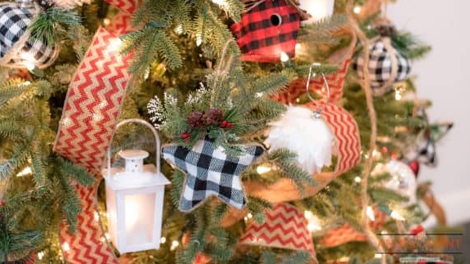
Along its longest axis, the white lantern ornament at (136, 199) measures 0.163 meters.
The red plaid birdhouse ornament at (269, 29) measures 0.100 meters across.
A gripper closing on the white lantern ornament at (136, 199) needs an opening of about 0.069 meters.
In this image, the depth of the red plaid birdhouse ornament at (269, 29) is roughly 1.145 meters.
